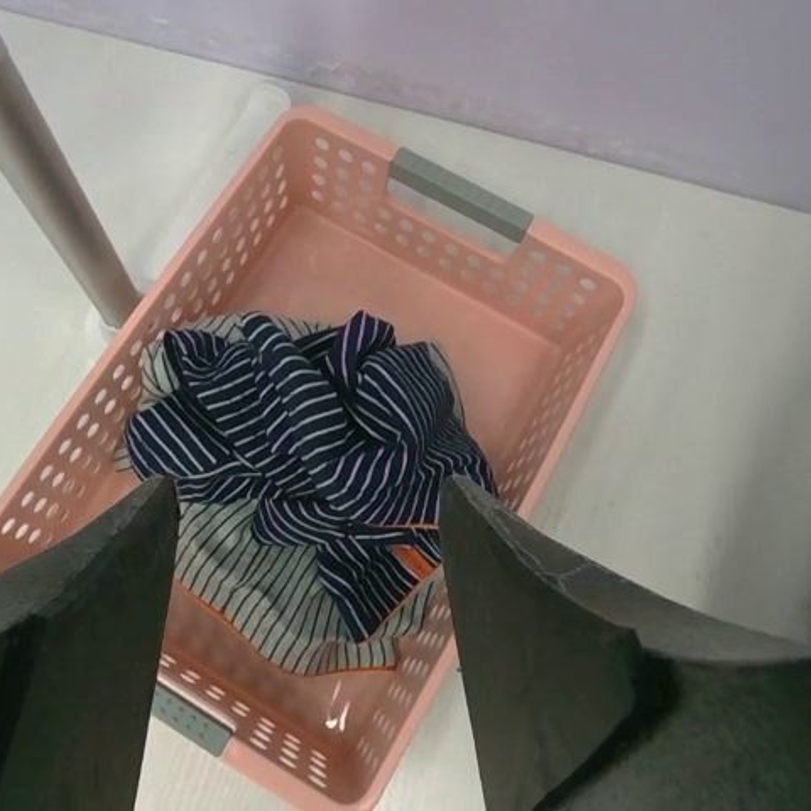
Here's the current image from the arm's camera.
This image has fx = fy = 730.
Is the strip of image to the left of the pink basket @ (x=548, y=279) narrower than the strip to its right?
no
Suppose a camera move to centre the pink basket @ (x=548, y=279) is too large. Which side of centre will the pink basket @ (x=548, y=279) end up on, right or left?
left
